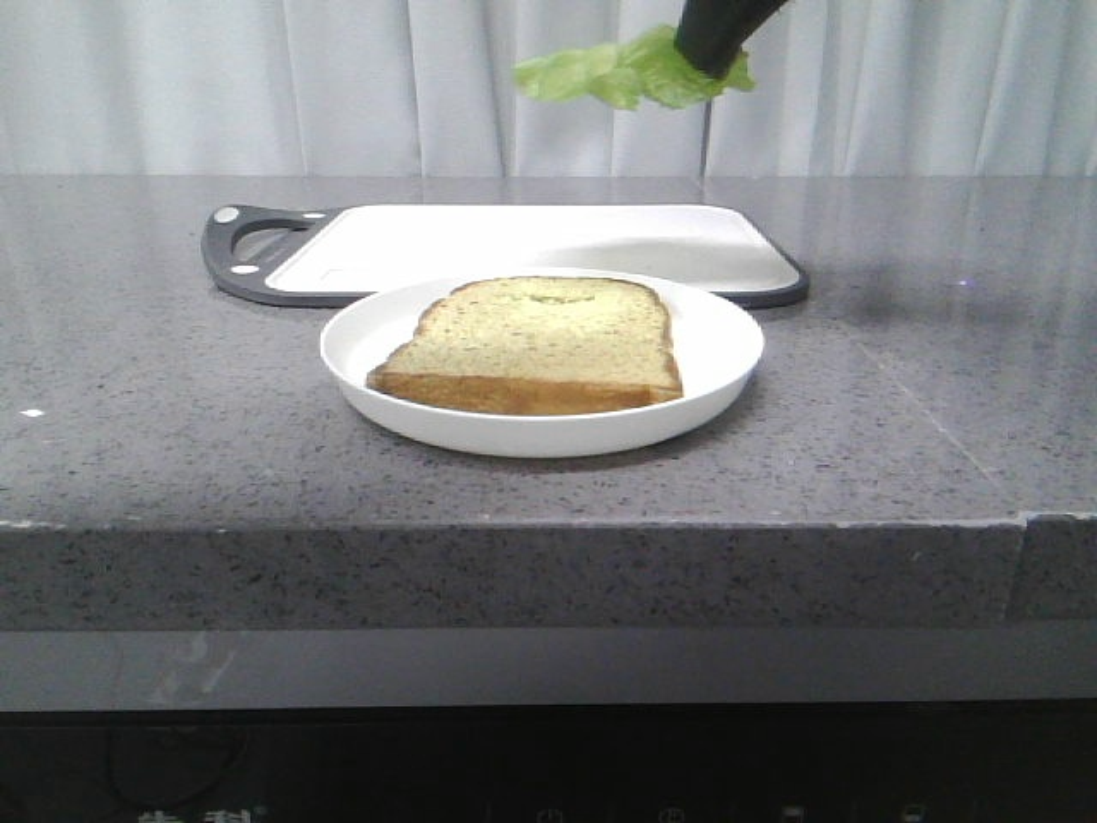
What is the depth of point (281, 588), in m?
0.267
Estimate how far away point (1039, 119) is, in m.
0.828
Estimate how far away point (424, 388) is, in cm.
30.7
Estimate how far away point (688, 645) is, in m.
0.302
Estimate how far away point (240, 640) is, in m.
0.298
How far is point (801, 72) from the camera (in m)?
0.827
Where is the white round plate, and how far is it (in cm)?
(720, 350), 37.7 cm
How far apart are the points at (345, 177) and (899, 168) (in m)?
0.557
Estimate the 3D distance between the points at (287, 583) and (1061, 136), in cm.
91.5
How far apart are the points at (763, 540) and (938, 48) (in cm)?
78.0
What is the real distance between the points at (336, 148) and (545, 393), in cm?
62.3
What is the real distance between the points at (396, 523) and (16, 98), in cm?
80.3
